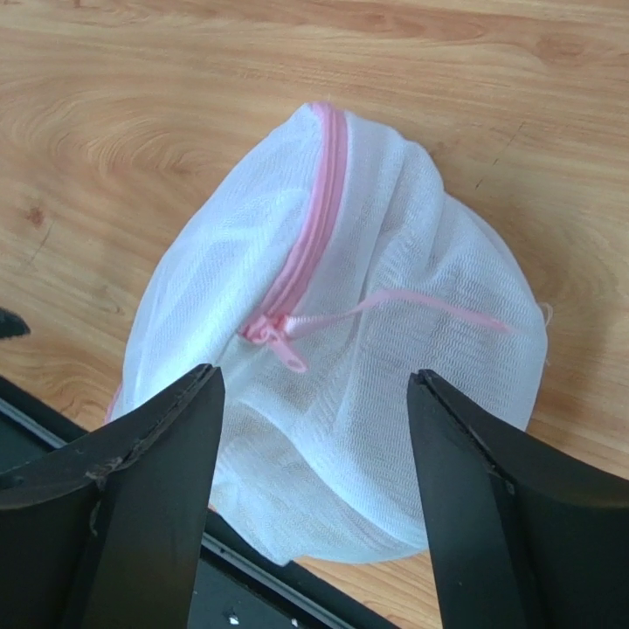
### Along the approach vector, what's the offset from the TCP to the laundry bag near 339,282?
39 millimetres

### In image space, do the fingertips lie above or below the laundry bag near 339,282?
below

